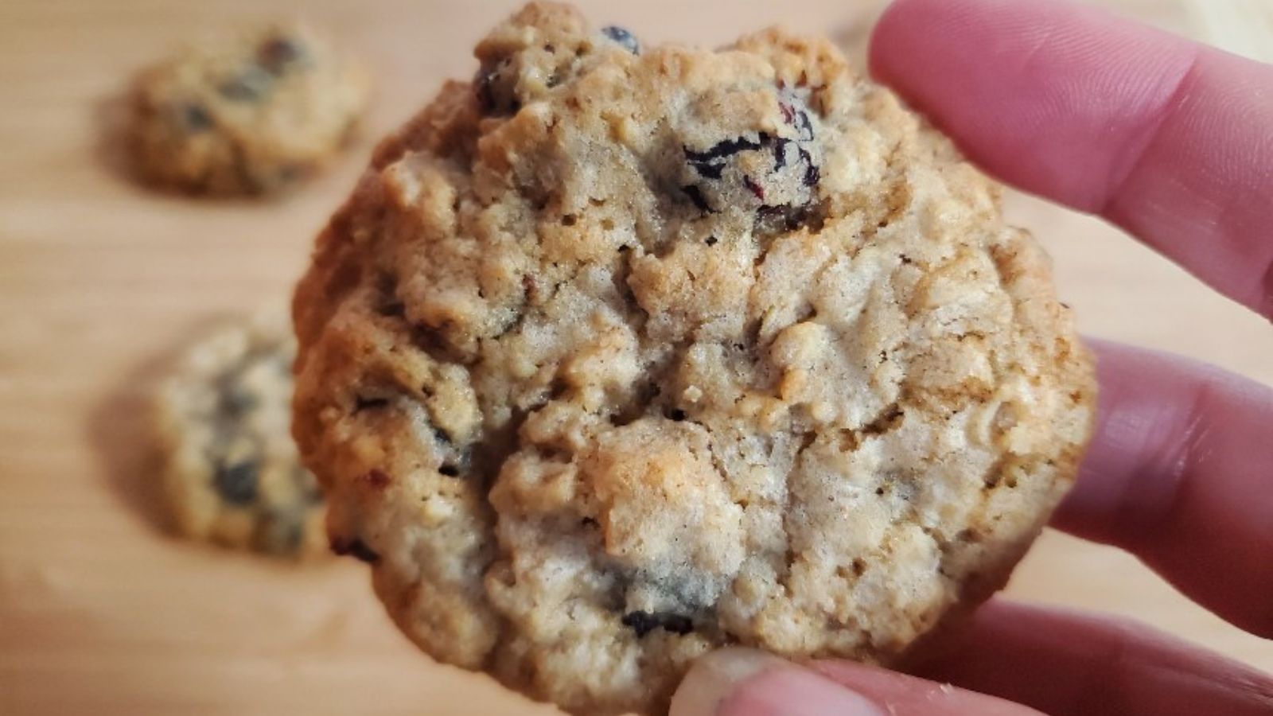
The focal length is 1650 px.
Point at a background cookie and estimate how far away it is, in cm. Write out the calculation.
Location: (239, 442)
Edge pixels: (222, 328), (258, 550)
Size in the image = √((258 − 222)² + (550 − 328)²) = 225 px
Real size ≈ 6.0 cm
Distance from the camera = focal length × real size / size in the image = 1650 × 6.0 / 225 = 44.0 cm
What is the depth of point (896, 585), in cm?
29.2
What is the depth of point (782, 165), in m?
0.29
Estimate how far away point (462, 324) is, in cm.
29.4
